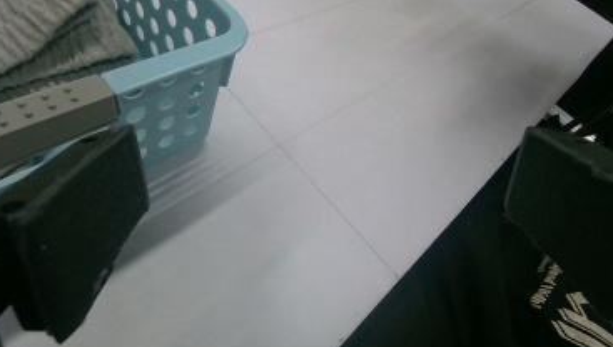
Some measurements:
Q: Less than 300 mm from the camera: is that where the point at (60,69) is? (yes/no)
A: Yes
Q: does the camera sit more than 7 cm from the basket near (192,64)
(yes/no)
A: Yes
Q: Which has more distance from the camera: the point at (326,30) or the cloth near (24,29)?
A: The point at (326,30)
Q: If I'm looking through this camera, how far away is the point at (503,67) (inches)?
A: 14.4 in
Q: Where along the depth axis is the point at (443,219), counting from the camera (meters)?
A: 0.239 m
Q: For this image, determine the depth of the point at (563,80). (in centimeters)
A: 39.0 cm
